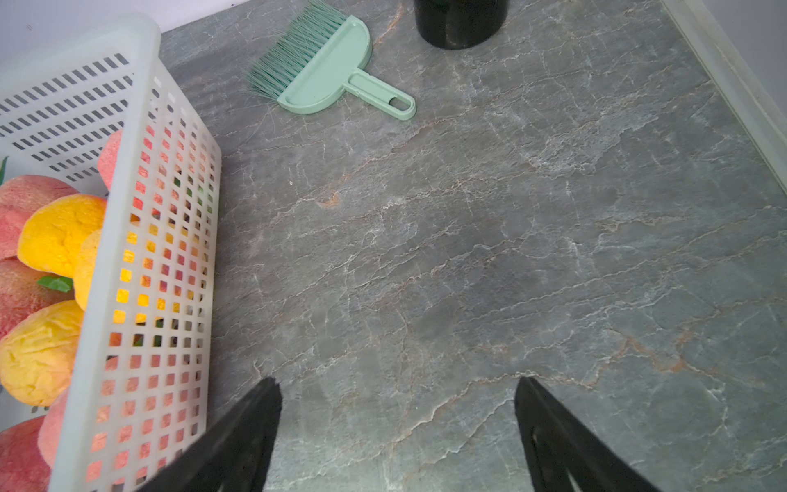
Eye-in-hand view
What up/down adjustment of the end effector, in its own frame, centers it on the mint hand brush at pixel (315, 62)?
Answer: Up 11.3 cm
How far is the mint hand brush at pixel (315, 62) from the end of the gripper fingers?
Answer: Around 30.7 cm
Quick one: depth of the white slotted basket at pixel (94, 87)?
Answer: Around 23.5 cm
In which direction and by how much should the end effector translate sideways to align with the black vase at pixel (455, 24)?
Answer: Right 5.1 cm
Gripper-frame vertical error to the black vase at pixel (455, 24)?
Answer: Up 13.8 cm
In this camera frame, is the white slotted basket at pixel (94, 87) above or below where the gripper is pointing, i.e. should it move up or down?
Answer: Up
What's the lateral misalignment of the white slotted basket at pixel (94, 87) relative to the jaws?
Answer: Left 25.9 cm
